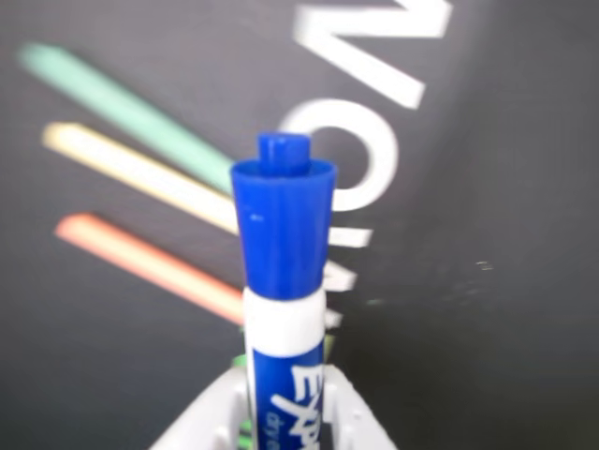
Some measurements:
<question>Please compute the straight-line distance between the spot at (52, 230) and the spot at (376, 105).
Options: 0.025 m | 0.043 m | 0.075 m | 0.132 m</question>
<answer>0.132 m</answer>
<question>Is the spot at (376, 105) at less than 0.26 m from the camera?
Options: No | Yes</question>
<answer>Yes</answer>
<question>Depth of the spot at (80, 337) from the viewer?
Options: 0.043 m | 0.082 m | 0.155 m</question>
<answer>0.155 m</answer>
